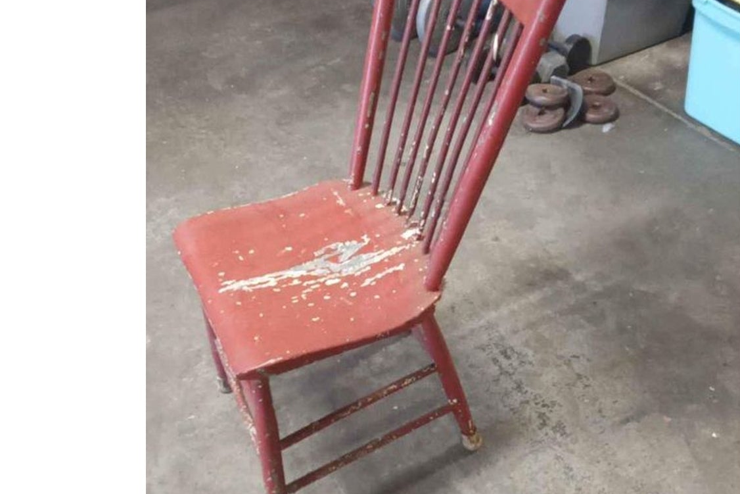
> Range to the dumbbell at 564,58? I need it in m. Tell me briefly.
Estimated at 2.6 m.
> distance camera the light blue plastic bin at 714,65
I need it in m. Tell me briefly.
Maybe 2.4 m.
> Tell me how far into the scene the spot at 677,164 sits, measured from the camera. I need it in m. Tell me briefly.
That's 2.4 m.
> How far is the spot at 731,10 from me, looking through this camera? I need it in m. Tell me briefly.
Approximately 2.3 m.
> how far away is the spot at 702,70 from the camera in this shot
I need it in m. Tell me briefly.
It's about 2.5 m away.
> Using depth, how far is the dumbbell at 564,58 from the spot at 731,10? I need it in m. Tell me briefly.
Best guess: 0.5 m.
